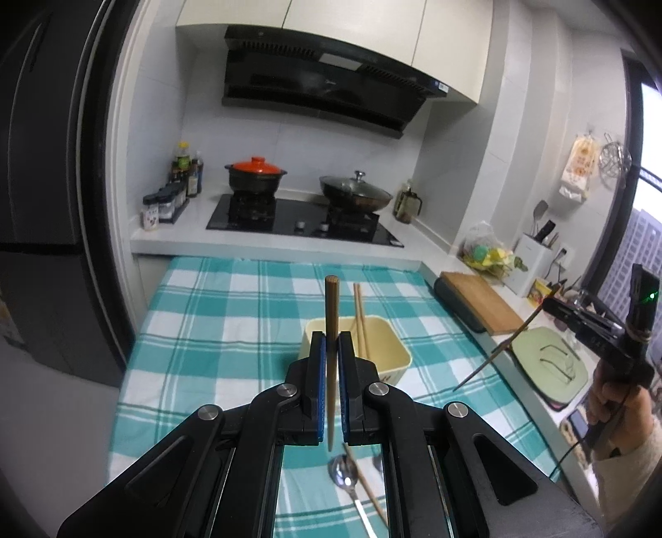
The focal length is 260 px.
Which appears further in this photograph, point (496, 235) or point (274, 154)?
point (274, 154)

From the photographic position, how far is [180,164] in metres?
0.876

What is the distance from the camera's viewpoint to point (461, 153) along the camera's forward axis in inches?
38.06

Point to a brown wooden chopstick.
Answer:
(332, 331)

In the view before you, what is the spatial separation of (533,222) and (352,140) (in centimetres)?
96.6

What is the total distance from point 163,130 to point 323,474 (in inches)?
43.73

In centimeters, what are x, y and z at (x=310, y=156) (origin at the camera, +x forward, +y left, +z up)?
(116.8, 9.1, 58.2)

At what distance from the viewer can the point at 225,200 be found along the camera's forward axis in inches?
39.59

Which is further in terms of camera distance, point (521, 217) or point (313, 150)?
point (313, 150)

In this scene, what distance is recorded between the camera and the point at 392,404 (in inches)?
2.59

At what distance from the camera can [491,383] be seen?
1.679ft

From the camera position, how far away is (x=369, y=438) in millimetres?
62

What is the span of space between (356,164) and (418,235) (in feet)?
1.590

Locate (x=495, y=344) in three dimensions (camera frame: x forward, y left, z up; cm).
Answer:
(56.7, -44.9, -18.9)

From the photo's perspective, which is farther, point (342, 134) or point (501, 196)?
point (342, 134)

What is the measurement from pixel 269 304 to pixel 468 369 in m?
0.530

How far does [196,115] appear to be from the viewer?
2.962 ft

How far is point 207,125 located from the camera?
94.8 centimetres
